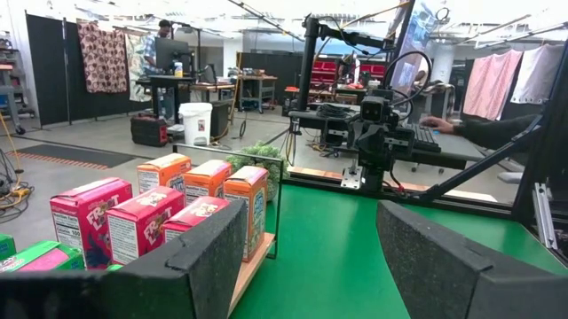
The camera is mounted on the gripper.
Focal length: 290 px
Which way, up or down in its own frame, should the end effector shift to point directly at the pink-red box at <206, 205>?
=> Down
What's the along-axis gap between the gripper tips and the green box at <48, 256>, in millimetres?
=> About 85 millimetres
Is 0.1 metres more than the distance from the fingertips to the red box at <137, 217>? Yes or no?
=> No
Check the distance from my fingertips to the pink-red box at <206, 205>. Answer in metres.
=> About 0.22 metres
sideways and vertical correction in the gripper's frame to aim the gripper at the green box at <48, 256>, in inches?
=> Left 8 inches / down 4 inches
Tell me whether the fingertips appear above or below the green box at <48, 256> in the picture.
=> Above
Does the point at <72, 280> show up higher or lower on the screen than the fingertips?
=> Lower
